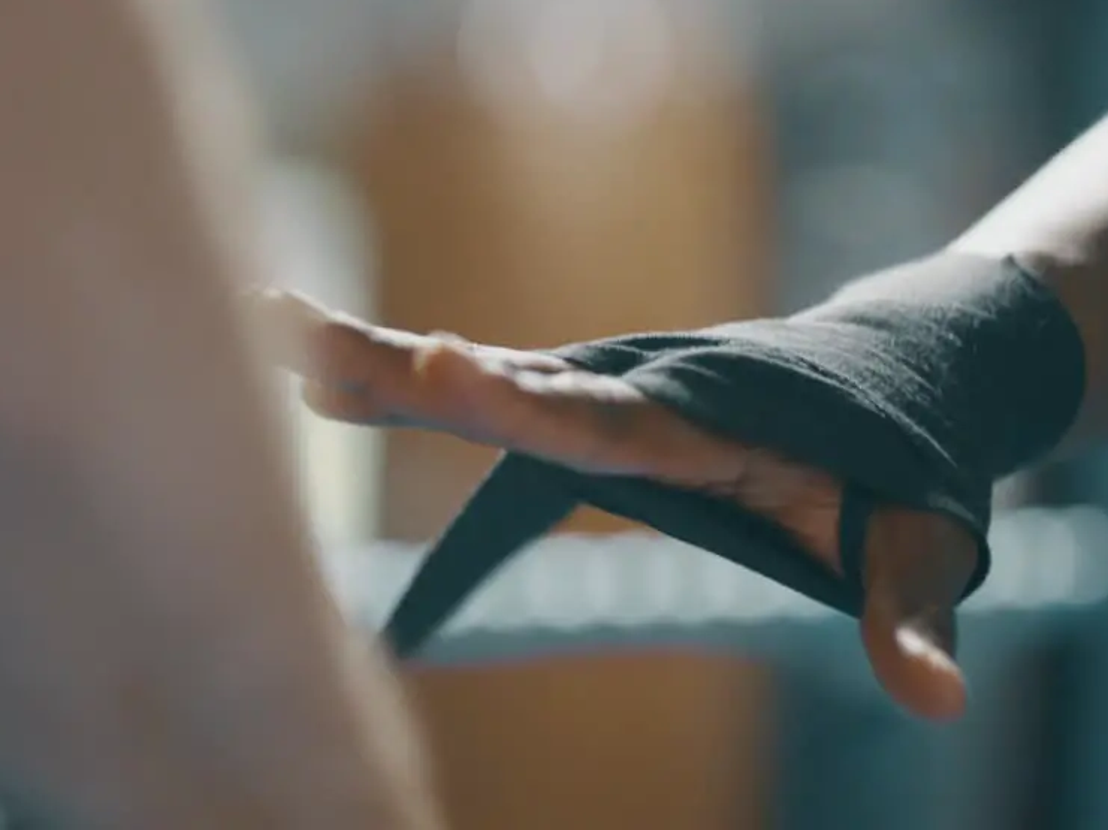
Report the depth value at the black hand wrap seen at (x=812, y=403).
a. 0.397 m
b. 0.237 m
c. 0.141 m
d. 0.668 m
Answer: d
